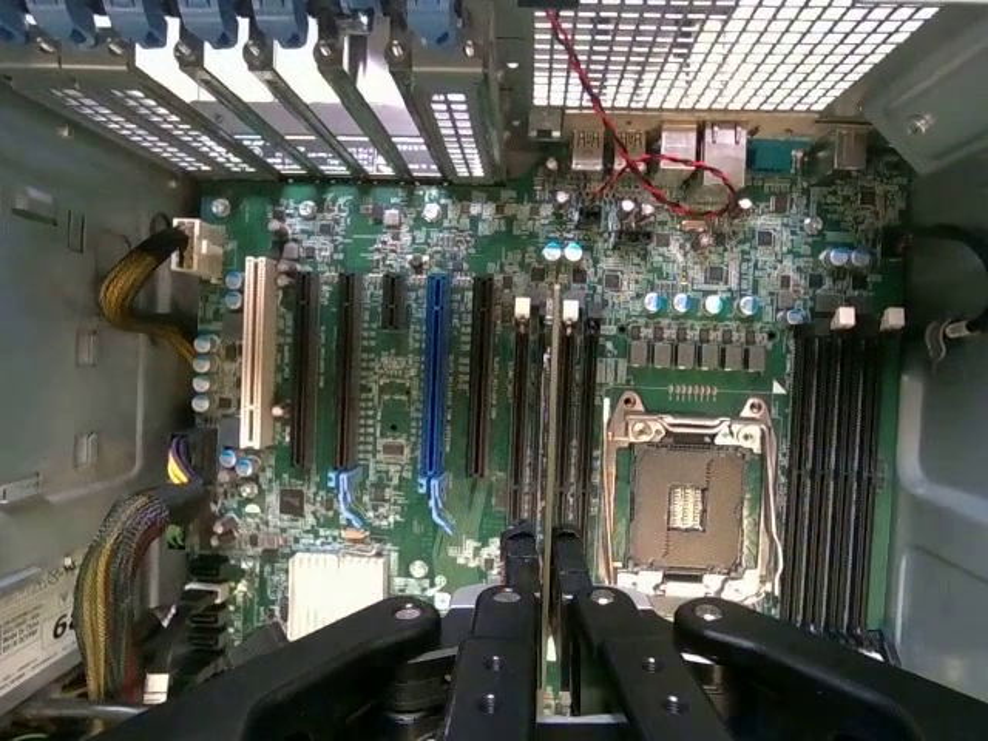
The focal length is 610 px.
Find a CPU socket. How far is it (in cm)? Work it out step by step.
Location: (687, 502)
Edge pixels: (601, 503), (775, 503)
Apparent size = 775 - 601 = 174 px
True size ~ 7.7 cm
Depth = focal length * true size / apparent size = 610 * 7.7 / 174 = 27.0 cm
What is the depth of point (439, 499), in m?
0.27
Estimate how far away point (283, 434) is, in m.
0.28
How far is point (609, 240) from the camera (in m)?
0.27
